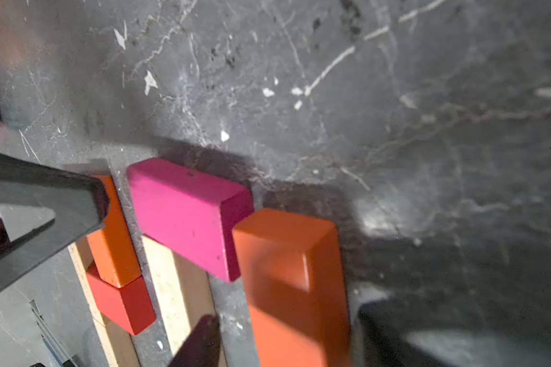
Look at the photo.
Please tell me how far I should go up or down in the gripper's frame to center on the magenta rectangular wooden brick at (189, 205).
Up by 2.2cm.
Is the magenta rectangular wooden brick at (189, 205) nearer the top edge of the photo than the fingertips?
Yes.
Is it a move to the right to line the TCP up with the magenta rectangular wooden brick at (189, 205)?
No.
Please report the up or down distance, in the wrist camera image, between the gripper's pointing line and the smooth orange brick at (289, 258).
Up by 2.4cm.
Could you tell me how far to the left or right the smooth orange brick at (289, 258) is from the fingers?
Left by 0.1cm.
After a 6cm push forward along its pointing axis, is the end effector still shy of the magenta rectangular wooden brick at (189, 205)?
No.
